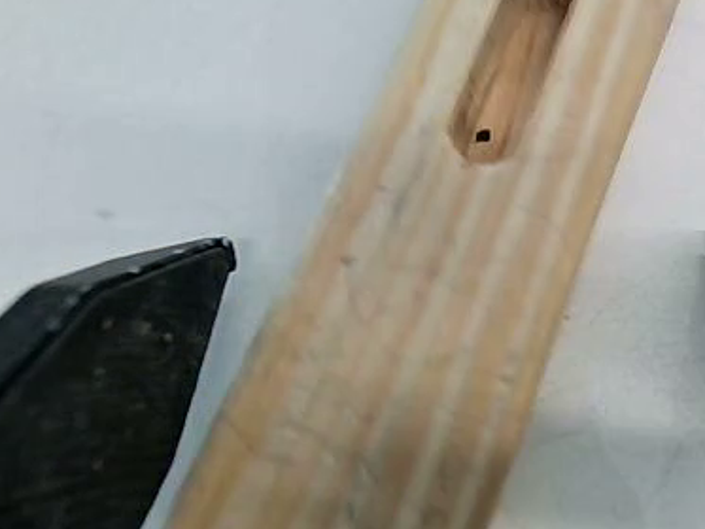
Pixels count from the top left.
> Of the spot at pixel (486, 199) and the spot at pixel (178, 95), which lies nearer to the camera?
spot at pixel (486, 199)
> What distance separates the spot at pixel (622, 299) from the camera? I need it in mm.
93
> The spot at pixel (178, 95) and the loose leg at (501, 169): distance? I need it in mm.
73
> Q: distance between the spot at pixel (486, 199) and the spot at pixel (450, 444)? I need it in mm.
38
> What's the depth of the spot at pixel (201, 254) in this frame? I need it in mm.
92
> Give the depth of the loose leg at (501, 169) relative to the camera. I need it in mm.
89
